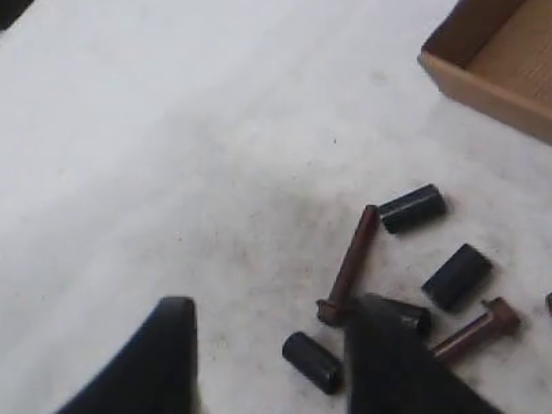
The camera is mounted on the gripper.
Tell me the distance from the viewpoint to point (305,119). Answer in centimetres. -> around 45.5 centimetres
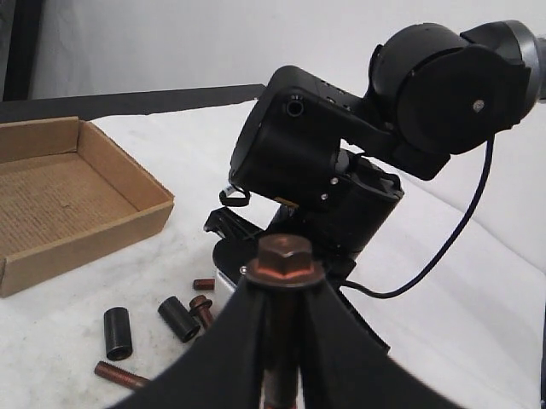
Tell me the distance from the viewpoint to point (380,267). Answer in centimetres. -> around 52.5 centimetres
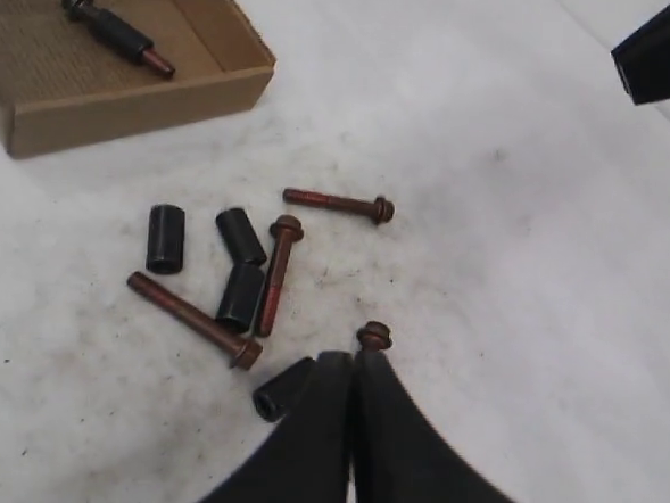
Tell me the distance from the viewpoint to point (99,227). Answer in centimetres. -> around 28.8 centimetres
